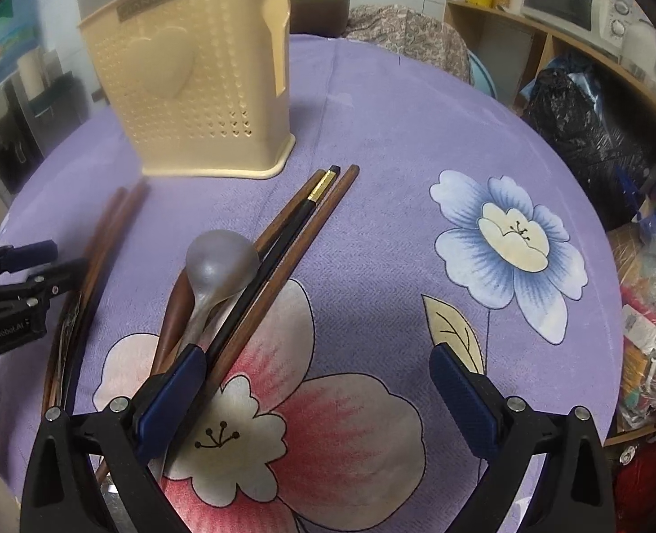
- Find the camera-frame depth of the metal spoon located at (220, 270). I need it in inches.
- 4.9 in or so.
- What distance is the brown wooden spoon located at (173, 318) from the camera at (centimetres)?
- 11.6 cm, roughly.
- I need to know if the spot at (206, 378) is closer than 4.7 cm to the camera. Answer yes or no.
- no
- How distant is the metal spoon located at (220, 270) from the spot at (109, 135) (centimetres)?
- My estimate is 32.1 cm.
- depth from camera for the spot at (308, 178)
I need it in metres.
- Depth: 0.185 m.
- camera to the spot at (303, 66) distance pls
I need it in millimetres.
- Roughly 327 mm from the viewpoint.
